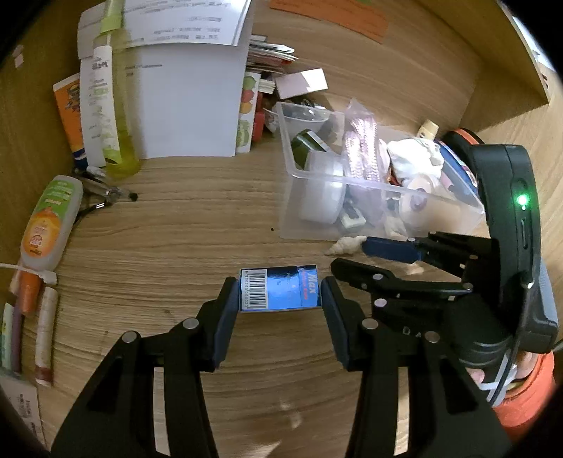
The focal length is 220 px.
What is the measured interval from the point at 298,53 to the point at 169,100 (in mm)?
223

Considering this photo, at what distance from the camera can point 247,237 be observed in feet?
0.61

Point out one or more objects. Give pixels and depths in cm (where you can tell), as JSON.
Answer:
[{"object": "white-and-orange tube", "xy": [48, 218]}, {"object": "small blue box", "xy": [280, 289], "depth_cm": 11.9}, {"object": "wooden desk", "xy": [197, 226], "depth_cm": 18.3}, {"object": "white folder", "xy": [190, 106], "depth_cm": 20.2}, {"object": "green bottle", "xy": [118, 106], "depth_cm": 14.7}, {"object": "orange tube", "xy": [70, 113]}]

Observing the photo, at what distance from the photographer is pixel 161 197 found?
0.20 meters

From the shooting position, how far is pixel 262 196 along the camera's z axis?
22.4cm

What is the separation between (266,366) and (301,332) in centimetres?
3.5

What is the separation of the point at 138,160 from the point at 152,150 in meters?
0.02

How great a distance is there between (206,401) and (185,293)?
0.08 m

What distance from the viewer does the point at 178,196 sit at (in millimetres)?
202

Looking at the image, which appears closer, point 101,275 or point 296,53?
point 101,275

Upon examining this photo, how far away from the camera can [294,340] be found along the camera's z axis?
0.13 meters

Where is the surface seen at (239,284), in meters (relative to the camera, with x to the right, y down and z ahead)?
(-0.025, 0.033, 0.121)

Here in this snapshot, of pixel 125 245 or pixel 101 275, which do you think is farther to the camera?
pixel 125 245

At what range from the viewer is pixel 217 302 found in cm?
9.3

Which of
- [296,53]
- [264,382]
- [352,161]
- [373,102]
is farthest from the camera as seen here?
[373,102]

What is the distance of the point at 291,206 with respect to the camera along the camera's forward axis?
15.9 cm

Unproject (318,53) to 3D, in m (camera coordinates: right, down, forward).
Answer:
(0.062, -0.289, 0.269)

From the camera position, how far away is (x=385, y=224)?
0.18m
